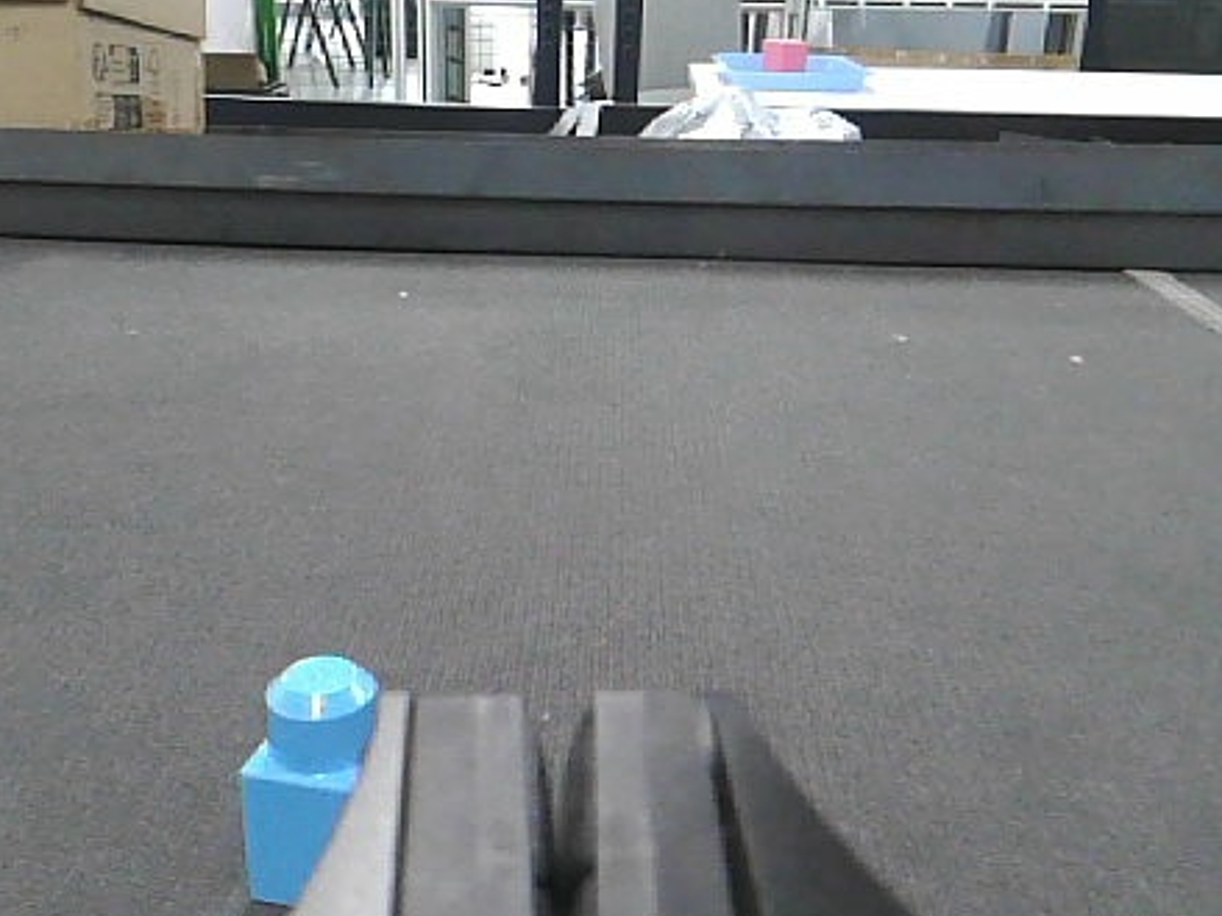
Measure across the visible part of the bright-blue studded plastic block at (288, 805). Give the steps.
Physical span ≈ 6.2 cm
Edges: (257, 900), (338, 657)
Span in the image = √((338 - 257)² + (900 - 657)²) = 256 px
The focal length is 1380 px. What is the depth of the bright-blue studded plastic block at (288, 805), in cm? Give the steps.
Distance = focal length × physical span / span in the image = 1380 × 6.2 / 256 = 33.4 cm
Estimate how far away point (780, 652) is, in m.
0.454
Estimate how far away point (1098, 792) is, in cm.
38.5
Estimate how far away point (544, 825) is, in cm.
9.4
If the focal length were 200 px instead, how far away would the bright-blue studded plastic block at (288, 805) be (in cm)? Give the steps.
Distance = focal length × physical span / span in the image = 200 × 6.2 / 256 = 4.8 cm
